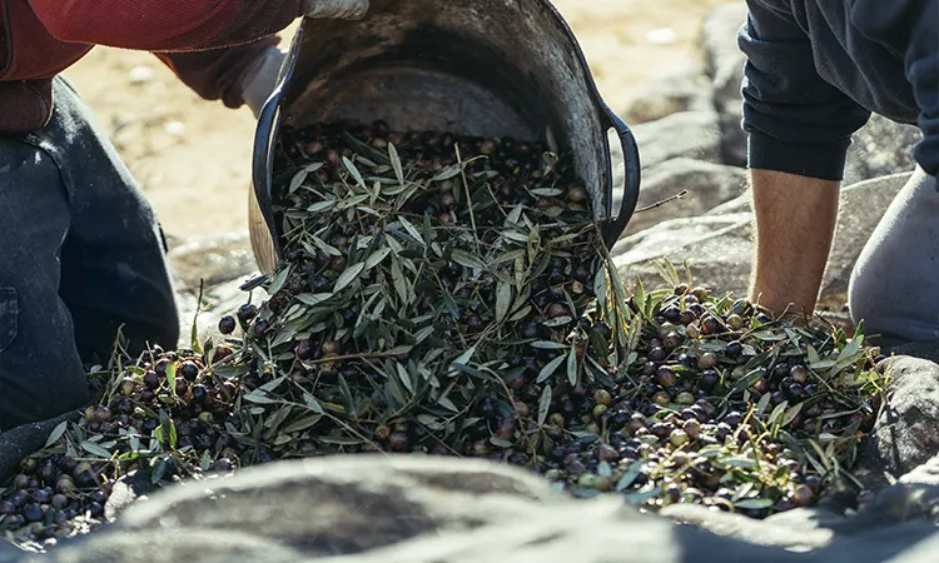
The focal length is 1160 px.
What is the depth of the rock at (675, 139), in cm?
451.2
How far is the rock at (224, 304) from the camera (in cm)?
357.6
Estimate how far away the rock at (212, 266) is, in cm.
397.9
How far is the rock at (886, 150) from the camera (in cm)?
395.7
